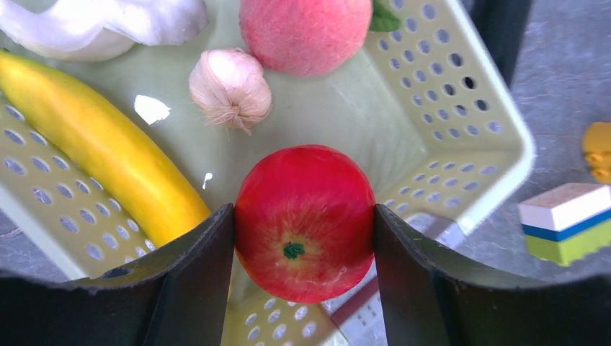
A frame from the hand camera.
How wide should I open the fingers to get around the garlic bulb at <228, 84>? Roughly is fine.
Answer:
0.05 m.
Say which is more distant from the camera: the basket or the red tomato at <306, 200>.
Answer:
The basket.
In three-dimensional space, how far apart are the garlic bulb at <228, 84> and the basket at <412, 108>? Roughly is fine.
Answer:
0.14 m.
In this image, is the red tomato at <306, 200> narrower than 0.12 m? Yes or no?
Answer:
Yes.
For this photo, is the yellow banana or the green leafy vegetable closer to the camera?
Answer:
The yellow banana.
